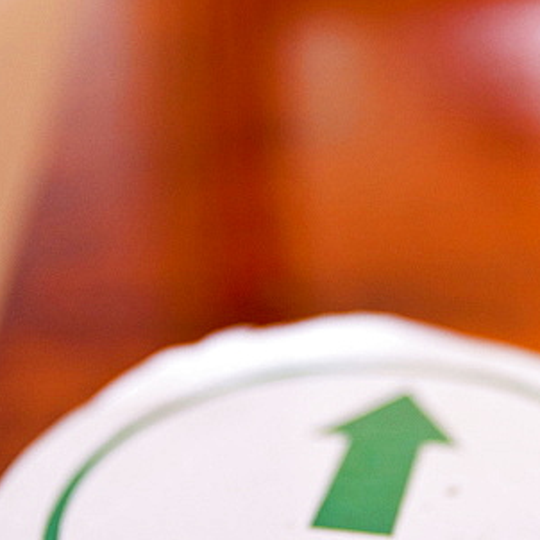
camera to the green arrow @ column 376, row 467 distance pls -> 0.218 m from the camera.
